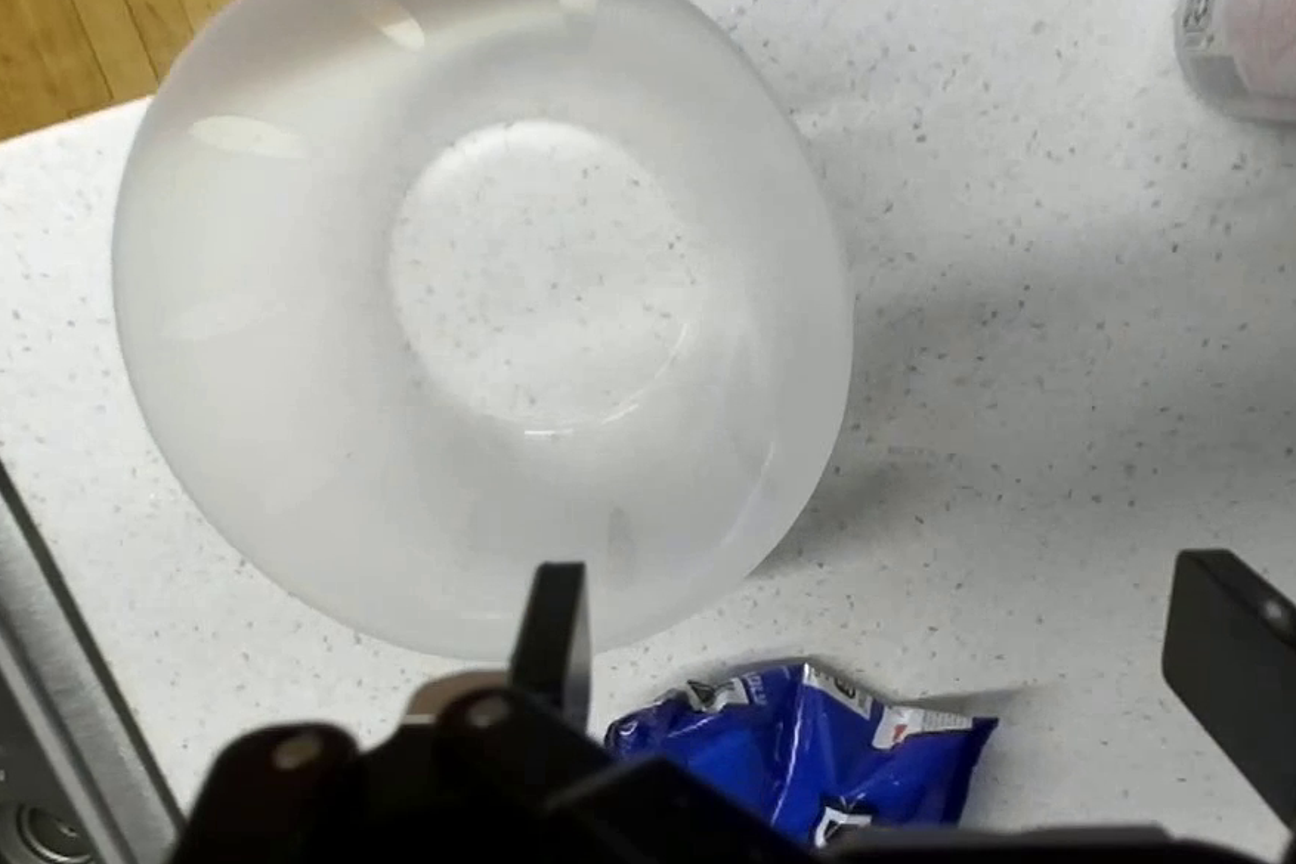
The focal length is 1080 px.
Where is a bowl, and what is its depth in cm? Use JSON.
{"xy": [485, 287], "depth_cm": 37.1}
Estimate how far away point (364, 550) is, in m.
0.34
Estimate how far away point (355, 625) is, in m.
0.33
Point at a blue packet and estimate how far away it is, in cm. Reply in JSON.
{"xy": [834, 759], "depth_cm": 38.6}
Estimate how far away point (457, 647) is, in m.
0.33
